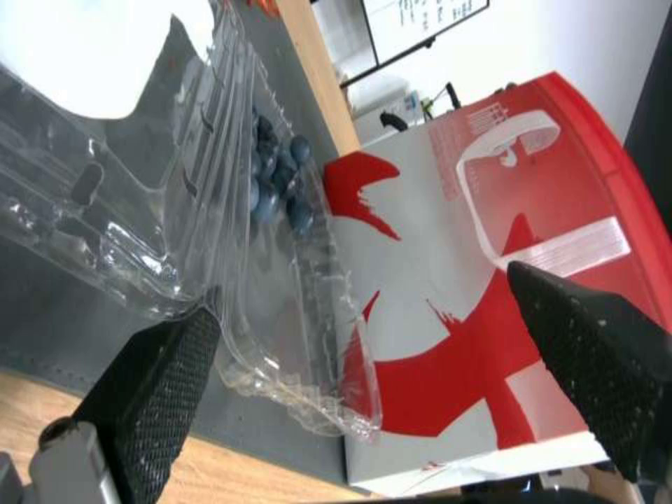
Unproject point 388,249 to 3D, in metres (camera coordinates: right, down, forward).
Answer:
(0.054, -0.004, 0.355)

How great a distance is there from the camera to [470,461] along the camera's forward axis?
0.274m

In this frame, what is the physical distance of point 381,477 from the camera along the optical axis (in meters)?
0.289

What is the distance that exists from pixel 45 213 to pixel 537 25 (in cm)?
329.3

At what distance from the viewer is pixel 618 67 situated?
9.212 feet

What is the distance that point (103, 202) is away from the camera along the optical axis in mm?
133

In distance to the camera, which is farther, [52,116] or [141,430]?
[52,116]

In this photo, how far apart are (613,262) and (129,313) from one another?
1.066 feet

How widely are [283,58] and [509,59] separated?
3.024 meters

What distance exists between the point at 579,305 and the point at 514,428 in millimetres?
216

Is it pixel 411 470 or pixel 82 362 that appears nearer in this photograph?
pixel 82 362

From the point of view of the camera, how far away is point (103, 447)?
68 millimetres

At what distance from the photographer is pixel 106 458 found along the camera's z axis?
0.222 ft

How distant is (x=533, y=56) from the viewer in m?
2.780

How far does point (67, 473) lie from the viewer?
62 millimetres

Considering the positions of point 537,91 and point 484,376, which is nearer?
point 484,376

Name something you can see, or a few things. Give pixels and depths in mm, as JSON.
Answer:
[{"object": "lid", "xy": [105, 176], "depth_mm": 137}, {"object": "takeout bag", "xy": [490, 281], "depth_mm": 298}]

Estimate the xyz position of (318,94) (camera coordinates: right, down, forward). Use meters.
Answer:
(-0.026, -0.184, 0.522)
